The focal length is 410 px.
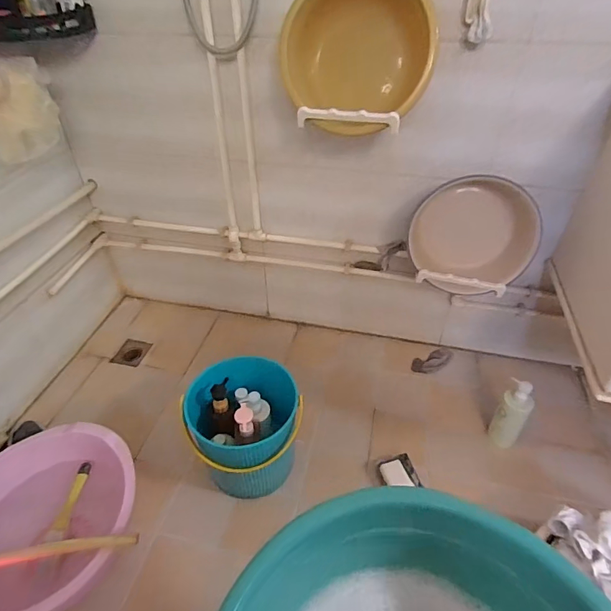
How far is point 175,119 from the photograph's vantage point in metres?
1.247

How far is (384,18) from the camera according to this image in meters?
0.824

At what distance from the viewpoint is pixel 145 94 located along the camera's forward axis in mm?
1178

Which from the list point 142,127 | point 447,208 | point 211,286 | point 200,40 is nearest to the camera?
point 200,40

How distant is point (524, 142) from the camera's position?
97.1cm

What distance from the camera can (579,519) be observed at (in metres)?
0.824

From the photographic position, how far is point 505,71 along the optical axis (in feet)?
2.861

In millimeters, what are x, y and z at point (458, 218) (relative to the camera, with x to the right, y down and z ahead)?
(395, -226, 1070)

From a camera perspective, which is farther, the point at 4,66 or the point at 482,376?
the point at 482,376

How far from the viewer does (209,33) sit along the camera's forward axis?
920 millimetres

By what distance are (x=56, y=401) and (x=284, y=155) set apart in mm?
996

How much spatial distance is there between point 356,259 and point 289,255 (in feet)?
0.710

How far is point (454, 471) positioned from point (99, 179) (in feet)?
4.441

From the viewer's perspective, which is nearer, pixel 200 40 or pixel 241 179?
pixel 200 40

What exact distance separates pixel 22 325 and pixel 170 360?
0.442 meters

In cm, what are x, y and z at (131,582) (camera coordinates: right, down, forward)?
(-36.7, 58.1, 87.9)

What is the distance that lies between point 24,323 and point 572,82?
4.829ft

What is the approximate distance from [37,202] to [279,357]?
90.0 cm

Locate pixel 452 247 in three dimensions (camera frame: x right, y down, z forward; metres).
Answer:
(0.386, -0.152, 1.092)

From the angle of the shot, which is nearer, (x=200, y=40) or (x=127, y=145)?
(x=200, y=40)

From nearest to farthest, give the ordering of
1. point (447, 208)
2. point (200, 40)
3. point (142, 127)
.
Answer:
point (200, 40)
point (447, 208)
point (142, 127)

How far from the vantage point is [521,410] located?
1.040m

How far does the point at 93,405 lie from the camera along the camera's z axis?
127.3cm
